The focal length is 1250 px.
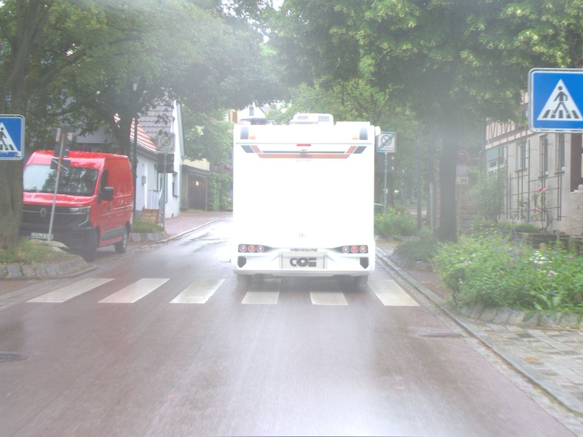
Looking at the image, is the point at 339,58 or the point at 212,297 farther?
the point at 339,58

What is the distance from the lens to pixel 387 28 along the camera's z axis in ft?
88.6

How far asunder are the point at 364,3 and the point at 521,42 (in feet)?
10.8

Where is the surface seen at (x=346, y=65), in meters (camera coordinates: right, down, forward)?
(1.22, -3.40, 27.80)

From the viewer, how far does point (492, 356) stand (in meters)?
12.3

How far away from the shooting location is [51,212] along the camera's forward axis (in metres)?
27.2

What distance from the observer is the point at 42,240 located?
81.2 feet

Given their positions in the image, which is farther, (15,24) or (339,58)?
(339,58)

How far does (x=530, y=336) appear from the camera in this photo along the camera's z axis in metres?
14.6

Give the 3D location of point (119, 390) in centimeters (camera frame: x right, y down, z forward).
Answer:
(-134, 133, 979)

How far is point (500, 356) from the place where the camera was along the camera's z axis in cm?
1237

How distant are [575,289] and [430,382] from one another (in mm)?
4877

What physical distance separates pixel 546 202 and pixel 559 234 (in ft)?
11.6

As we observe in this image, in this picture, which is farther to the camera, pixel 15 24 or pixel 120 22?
pixel 15 24

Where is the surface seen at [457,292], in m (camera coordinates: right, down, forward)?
(2.23, 0.99, 16.79)

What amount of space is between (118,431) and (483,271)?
821cm

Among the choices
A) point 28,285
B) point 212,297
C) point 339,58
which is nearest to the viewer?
point 212,297

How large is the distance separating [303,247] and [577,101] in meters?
4.96

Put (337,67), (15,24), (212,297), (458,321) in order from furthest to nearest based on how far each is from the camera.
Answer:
(337,67)
(15,24)
(212,297)
(458,321)

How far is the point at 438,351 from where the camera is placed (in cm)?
1251

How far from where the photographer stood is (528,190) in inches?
1549

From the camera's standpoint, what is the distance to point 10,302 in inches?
695

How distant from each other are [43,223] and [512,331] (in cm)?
1102
